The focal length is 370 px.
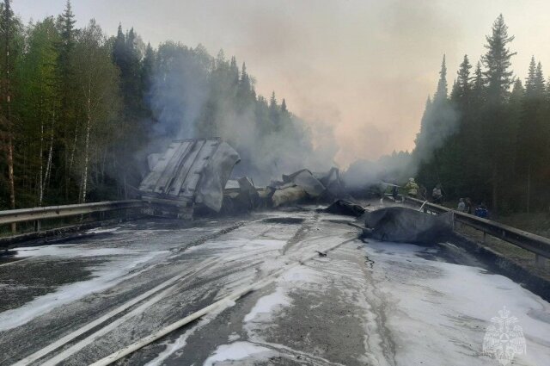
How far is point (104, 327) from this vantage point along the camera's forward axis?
129 inches

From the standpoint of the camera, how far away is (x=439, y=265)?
6672mm

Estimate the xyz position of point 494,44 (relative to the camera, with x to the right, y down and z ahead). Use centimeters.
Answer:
(2481, -1563, 4194)

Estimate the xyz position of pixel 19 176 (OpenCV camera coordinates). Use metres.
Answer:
(-15.81, -0.37, 22.95)

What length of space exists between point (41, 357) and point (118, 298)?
57.1 inches

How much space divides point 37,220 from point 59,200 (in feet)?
65.7

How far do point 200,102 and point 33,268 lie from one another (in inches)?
1445

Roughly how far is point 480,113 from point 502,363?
138ft

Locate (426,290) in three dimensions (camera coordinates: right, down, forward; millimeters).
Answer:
(2011, 1424, 4922)

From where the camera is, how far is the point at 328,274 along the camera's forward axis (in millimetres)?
5590

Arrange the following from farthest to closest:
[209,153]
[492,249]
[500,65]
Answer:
1. [500,65]
2. [209,153]
3. [492,249]

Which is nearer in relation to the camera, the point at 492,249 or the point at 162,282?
the point at 162,282

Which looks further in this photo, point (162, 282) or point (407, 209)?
point (407, 209)

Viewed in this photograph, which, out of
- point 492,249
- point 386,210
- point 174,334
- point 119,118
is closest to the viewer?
point 174,334

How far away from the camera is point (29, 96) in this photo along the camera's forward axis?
77.2 feet

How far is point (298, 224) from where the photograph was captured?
40.2 feet

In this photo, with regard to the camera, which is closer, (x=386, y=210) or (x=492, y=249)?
(x=492, y=249)

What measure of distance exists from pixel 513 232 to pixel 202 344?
635 cm

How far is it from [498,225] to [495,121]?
1298 inches

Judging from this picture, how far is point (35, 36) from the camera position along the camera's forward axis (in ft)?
98.0

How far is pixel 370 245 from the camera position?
8703 millimetres

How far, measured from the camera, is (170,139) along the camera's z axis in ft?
94.3

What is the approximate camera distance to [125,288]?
4551 millimetres
